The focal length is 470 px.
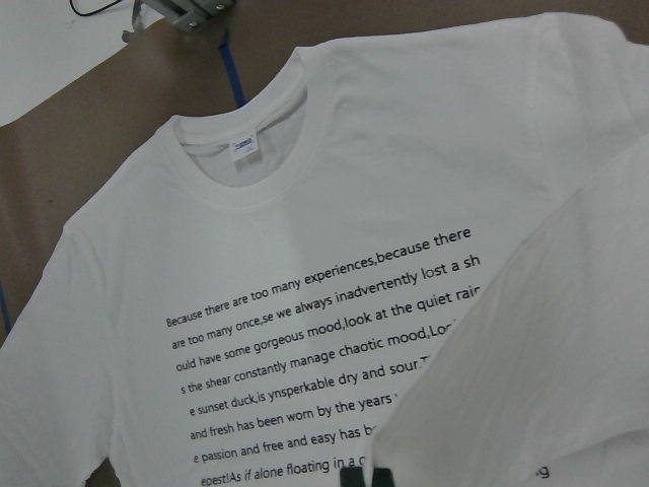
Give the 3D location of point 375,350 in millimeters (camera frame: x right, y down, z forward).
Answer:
(42, 92, 396)

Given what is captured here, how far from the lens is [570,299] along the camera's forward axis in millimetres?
302

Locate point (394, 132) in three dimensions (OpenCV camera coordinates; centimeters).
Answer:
(5.8, -9.2, 39.2)

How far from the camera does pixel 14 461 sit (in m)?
0.567

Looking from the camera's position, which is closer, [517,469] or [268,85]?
[517,469]

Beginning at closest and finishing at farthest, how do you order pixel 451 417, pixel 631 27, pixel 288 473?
1. pixel 451 417
2. pixel 631 27
3. pixel 288 473

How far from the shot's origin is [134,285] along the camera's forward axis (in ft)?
1.636

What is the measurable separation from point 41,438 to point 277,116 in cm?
46.8

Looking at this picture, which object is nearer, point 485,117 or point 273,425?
point 485,117

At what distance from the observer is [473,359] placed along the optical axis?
29.7 centimetres

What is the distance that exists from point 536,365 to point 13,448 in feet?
1.989

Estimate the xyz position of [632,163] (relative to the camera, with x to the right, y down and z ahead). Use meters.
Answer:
(0.197, -0.050, 0.301)

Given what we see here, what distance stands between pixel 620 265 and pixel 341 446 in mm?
261

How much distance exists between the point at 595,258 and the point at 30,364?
60.1 cm

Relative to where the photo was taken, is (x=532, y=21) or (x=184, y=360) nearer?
(x=532, y=21)

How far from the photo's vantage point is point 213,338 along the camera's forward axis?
459 millimetres

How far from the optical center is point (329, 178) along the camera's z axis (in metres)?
0.415

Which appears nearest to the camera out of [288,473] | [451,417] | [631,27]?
[451,417]

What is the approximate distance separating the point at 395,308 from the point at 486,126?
162 mm

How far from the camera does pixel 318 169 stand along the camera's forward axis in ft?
1.372

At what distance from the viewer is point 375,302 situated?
1.300 feet

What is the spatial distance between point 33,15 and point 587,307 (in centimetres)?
83.7

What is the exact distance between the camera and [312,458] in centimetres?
41.6
